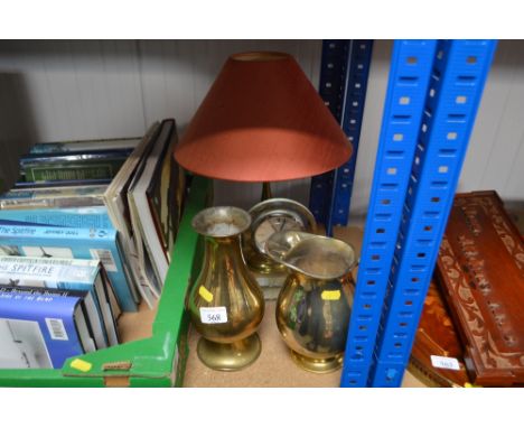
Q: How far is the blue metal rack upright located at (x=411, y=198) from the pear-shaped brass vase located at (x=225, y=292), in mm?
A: 303 mm.
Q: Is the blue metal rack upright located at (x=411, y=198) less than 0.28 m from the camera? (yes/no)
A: No.
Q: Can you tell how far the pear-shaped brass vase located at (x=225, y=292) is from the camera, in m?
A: 0.843 m.
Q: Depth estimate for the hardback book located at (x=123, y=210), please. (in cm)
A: 90.4 cm.
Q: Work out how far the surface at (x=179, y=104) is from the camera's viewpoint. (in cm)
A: 118.1 cm.
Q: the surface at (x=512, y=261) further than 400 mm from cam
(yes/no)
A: Yes.
